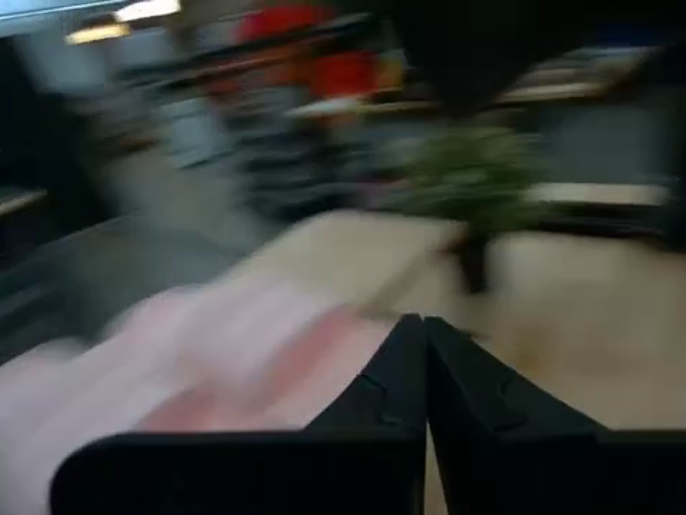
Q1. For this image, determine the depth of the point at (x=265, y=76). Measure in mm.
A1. 3141 millimetres.

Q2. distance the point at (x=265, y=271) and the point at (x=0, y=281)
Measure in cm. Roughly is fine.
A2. 245 centimetres.

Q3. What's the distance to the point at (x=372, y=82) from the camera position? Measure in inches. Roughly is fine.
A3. 120 inches.

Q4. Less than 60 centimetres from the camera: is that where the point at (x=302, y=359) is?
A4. Yes.

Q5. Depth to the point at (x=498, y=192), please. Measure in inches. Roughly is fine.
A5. 20 inches.

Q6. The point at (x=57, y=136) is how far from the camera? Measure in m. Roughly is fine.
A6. 3.97 metres.

